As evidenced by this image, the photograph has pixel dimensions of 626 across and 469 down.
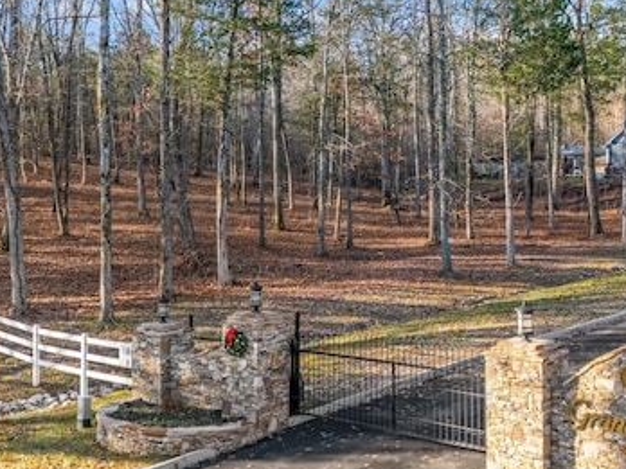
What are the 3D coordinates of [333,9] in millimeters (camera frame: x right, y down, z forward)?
(857, -9169, 28353)

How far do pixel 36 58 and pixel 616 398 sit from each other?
108 feet

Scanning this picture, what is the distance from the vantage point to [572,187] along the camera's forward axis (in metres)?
50.0

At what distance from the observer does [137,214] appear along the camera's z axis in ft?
108

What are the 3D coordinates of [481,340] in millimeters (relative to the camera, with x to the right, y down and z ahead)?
(3307, 2080, 13661)

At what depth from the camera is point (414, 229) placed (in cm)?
3583

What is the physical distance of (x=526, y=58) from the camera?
87.3 feet

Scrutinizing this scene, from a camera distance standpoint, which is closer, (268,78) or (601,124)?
(268,78)

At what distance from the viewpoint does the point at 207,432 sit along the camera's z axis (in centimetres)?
924

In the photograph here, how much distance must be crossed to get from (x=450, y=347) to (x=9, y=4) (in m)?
16.6

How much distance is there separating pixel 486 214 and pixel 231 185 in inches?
664

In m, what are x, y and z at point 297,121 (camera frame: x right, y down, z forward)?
(-0.86, -6.60, 40.73)

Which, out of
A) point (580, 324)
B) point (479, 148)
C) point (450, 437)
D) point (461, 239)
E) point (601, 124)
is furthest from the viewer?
point (601, 124)

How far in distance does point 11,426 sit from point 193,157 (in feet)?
151

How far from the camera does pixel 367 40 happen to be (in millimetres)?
32855

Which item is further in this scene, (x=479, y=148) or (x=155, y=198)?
(x=479, y=148)

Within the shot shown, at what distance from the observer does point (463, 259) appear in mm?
26269

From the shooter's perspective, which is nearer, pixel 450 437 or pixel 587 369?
pixel 587 369

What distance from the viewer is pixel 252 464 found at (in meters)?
8.79

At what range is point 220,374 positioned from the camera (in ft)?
32.8

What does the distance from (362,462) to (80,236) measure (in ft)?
72.0

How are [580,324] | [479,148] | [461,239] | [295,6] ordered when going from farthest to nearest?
[479,148], [461,239], [295,6], [580,324]

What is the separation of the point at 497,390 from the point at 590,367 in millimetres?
1033
